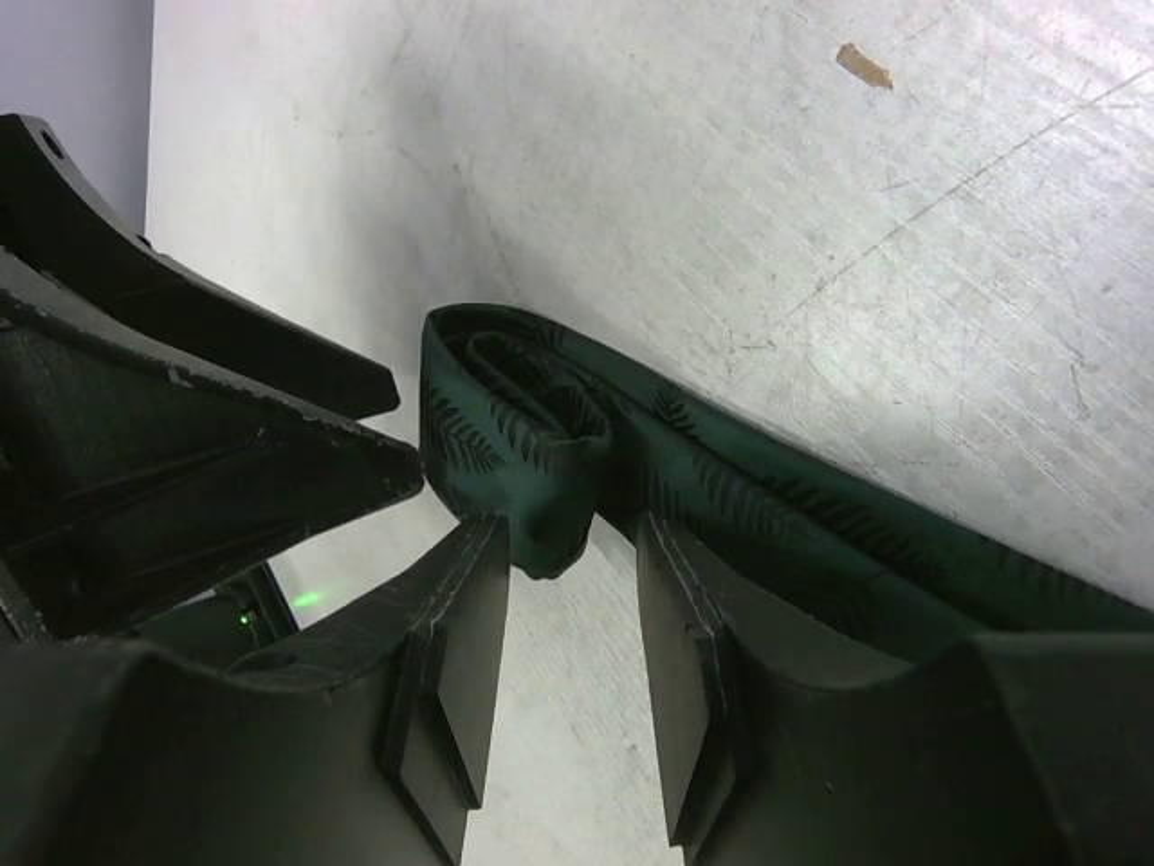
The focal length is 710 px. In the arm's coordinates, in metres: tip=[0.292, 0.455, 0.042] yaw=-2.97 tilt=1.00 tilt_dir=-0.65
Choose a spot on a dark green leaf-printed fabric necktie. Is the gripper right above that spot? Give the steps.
Dark green leaf-printed fabric necktie: pixel (547, 428)
Spot straight below the gripper: (578, 514)
Gap right in the image ≈ -0.017 m
Gap up in the image ≈ 0.016 m
Image right, in the arm's axes = (cos(yaw), sin(yaw)) = (cos(-2.97), sin(-2.97)) = (-0.985, -0.171)
Image up, in the arm's axes = (-sin(yaw), cos(yaw)) = (0.171, -0.985)
Move = gap right * image right + gap up * image up = -0.017 * (-0.985, -0.171) + 0.016 * (0.171, -0.985) = (0.019, -0.013) m
Target = tip + move = (0.292, 0.455) + (0.019, -0.013) = (0.311, 0.442) m
Length of the move = sqrt(0.019^2 + (-0.013)^2) = 0.023 m
Lined up (within 0.02 m)? 0.023 >= 0.02, so no
